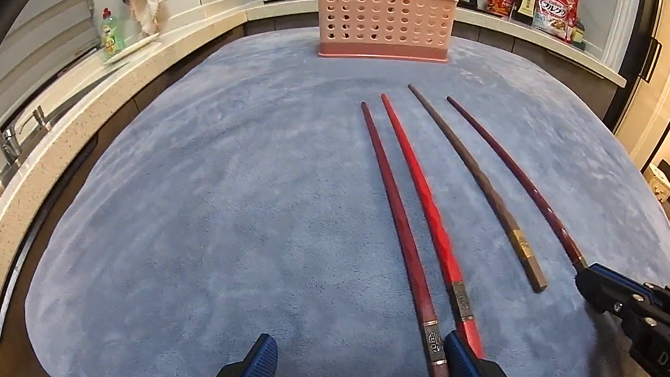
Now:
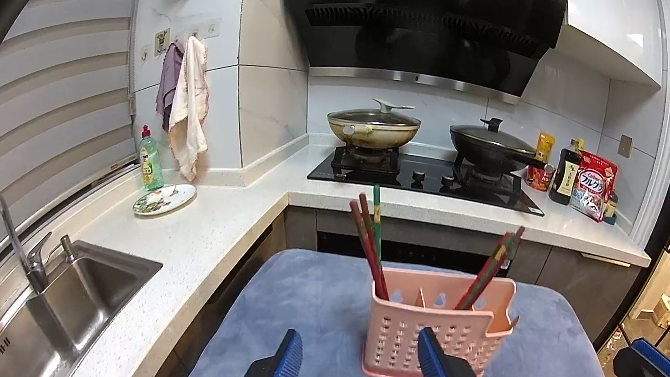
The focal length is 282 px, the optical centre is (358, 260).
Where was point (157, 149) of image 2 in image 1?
[118, 24]
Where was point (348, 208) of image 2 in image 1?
[304, 9]
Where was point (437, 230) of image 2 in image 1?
hidden
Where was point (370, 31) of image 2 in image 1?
out of view
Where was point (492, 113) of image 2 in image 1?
out of view
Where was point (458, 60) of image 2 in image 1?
out of view
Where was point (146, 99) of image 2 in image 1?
out of view
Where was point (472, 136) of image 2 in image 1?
out of view
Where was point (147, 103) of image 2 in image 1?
out of view
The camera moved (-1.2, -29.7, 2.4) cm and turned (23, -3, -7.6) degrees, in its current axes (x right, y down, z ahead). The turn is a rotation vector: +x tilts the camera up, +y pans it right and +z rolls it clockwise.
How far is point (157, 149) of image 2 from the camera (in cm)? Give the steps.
Same point in image 1: (118, 24)
Lens distortion: too large to triangulate
Estimated depth ~ 69.8 cm
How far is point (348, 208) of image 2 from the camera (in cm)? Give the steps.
Same point in image 1: (304, 9)
Lens distortion: too large to triangulate
Estimated depth ~ 73.4 cm
